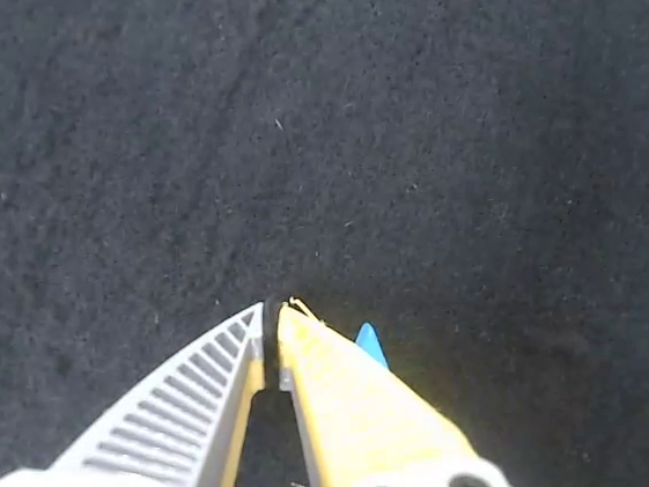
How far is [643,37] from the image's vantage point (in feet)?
0.476

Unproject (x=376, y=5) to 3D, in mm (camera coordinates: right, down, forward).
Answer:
(13, -61, 136)

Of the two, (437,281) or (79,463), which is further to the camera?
(437,281)

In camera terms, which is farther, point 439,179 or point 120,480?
point 439,179

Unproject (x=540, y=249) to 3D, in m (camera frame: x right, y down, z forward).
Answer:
(0.057, 0.002, 0.142)

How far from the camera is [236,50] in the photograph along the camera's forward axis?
131mm

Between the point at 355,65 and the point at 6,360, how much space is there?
0.371 feet

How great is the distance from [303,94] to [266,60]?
0.041 feet

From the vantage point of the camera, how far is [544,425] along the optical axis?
0.142 meters

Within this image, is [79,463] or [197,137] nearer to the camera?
[79,463]

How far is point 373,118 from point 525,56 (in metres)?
0.044

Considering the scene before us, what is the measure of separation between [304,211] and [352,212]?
0.012 metres

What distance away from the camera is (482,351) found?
0.459 feet

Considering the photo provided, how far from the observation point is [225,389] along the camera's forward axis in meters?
0.098

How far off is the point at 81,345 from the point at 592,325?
0.132 metres

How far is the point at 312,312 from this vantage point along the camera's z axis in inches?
5.29

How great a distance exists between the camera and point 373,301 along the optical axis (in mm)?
136

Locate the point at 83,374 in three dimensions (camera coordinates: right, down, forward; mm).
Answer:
(-59, 32, 127)

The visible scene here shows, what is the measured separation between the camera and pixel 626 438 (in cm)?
14.5

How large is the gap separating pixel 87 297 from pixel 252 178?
5.0 centimetres

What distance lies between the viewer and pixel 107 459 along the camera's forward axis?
0.080m
